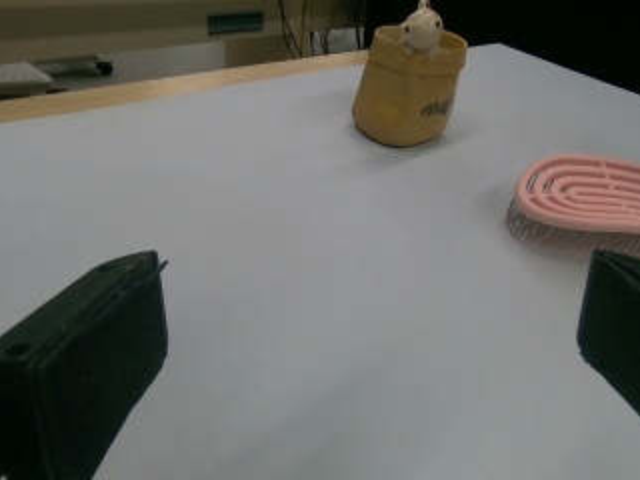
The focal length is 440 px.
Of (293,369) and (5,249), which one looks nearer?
(293,369)

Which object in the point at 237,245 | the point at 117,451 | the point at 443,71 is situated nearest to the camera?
the point at 117,451

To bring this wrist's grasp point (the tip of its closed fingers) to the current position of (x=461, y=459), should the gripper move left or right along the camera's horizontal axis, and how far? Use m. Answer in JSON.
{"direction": "right", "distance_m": 0.042}

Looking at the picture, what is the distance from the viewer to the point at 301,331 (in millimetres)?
204

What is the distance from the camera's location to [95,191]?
0.895 feet

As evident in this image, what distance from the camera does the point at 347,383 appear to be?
185 mm

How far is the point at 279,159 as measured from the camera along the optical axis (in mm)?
324

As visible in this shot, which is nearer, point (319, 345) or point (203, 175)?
point (319, 345)

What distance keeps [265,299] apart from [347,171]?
13.9 cm

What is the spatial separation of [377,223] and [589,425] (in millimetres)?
151

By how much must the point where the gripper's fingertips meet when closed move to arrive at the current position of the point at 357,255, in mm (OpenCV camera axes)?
(10, 1, 136)

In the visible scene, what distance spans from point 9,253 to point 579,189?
1.084 feet

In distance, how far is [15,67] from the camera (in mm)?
1588

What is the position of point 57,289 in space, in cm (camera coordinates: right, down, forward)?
(-12.6, 2.4, 20.9)

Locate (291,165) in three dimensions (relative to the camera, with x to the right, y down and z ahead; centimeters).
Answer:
(-2.1, -5.5, 31.9)

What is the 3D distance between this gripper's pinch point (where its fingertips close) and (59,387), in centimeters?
7.3

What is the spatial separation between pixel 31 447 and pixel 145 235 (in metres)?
0.200

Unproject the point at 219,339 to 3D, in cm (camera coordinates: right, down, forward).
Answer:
(-4.5, 4.5, 19.6)

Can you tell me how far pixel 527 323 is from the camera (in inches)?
8.70

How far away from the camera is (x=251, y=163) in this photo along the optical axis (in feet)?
1.036

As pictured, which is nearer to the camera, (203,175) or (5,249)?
(5,249)

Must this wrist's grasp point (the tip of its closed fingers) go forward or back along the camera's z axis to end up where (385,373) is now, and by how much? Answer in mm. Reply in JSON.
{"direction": "forward", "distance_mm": 77}

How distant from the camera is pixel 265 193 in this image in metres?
0.289

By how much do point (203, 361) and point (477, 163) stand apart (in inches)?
10.47

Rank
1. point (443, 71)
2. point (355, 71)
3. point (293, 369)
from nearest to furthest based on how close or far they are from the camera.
point (293, 369)
point (443, 71)
point (355, 71)

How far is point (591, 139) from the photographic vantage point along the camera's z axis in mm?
410

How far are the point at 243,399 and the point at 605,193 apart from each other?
25.0 centimetres
